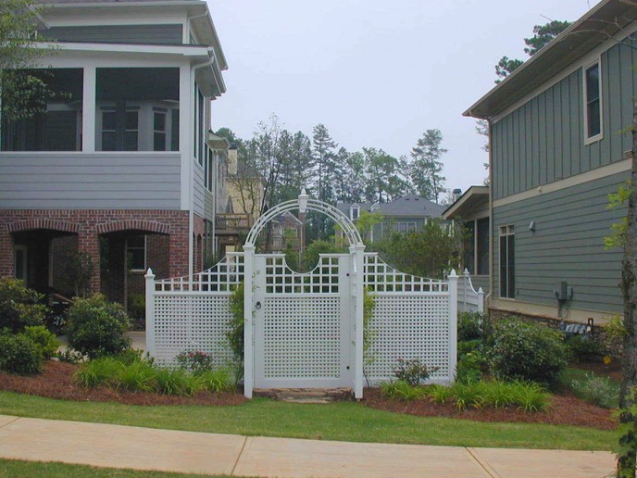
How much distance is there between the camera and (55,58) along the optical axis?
15319 millimetres

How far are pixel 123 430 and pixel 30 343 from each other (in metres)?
3.08

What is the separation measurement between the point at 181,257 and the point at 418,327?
23.0 feet

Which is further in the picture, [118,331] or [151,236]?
[151,236]

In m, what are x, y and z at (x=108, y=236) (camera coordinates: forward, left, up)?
(19.17, 5.90, 0.06)

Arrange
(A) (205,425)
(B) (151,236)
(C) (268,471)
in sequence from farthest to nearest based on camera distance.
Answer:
(B) (151,236), (A) (205,425), (C) (268,471)

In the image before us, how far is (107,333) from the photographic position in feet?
34.1

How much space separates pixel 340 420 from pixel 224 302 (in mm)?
2955

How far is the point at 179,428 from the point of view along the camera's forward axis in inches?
288

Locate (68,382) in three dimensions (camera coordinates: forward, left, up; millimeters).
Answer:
(9251, 3418, -1952)

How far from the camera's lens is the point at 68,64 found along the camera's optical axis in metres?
15.4

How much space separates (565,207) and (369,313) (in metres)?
7.30

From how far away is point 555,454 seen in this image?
22.4 ft

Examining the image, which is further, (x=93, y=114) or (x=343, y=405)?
(x=93, y=114)

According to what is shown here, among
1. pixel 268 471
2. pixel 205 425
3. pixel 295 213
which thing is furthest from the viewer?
pixel 295 213

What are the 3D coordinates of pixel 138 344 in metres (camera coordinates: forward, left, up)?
(14.85, 3.93, -2.29)

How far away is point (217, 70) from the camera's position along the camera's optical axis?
1724cm

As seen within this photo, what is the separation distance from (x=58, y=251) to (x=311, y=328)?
11117mm

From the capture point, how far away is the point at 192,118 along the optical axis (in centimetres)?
1567

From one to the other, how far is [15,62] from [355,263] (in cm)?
637

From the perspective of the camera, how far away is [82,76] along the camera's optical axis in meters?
15.8

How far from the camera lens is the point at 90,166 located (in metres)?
15.3

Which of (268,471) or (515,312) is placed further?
(515,312)
